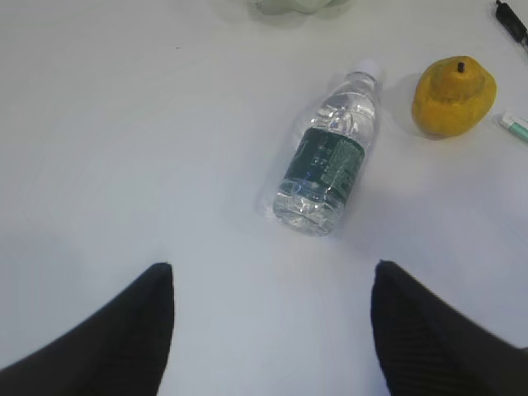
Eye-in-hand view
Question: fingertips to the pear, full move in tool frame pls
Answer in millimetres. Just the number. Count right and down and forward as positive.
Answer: +159, -17, +254

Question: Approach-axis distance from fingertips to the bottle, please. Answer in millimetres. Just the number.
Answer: 229

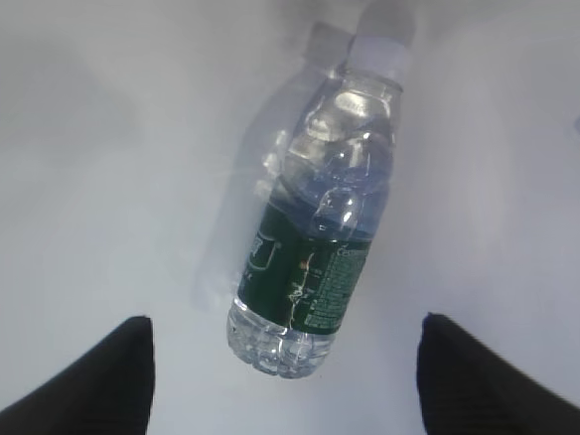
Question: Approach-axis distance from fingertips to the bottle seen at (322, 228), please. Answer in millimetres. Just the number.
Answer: 119

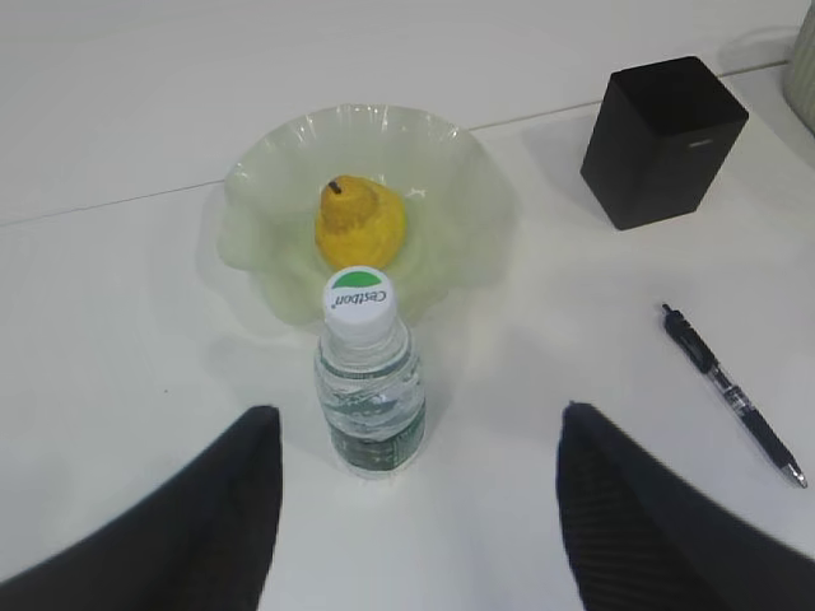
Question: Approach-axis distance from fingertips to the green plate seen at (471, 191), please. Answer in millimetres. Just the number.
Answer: 382

